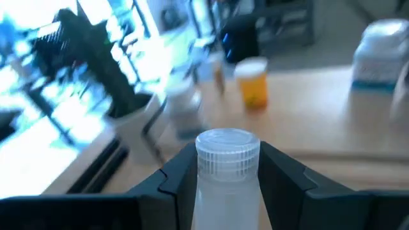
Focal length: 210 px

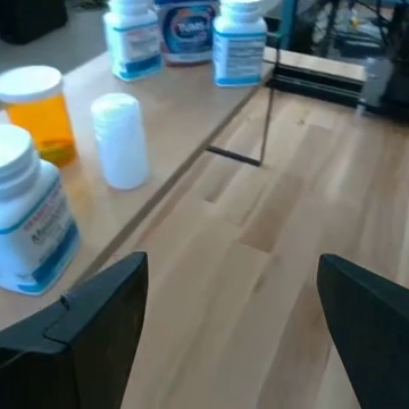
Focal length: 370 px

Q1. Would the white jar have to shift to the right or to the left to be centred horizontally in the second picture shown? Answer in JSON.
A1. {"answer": "right"}

